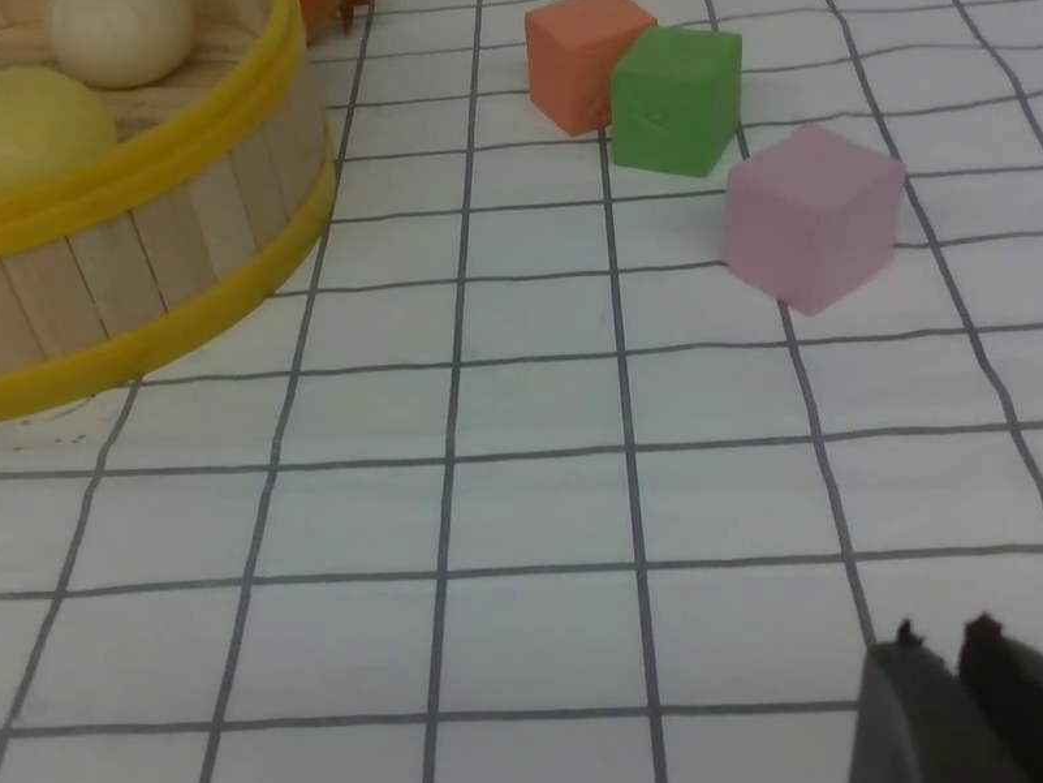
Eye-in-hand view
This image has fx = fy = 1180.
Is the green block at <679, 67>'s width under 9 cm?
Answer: yes
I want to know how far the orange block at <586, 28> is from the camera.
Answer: Around 41.1 cm.
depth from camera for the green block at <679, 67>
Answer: Somewhere near 38.2 cm.
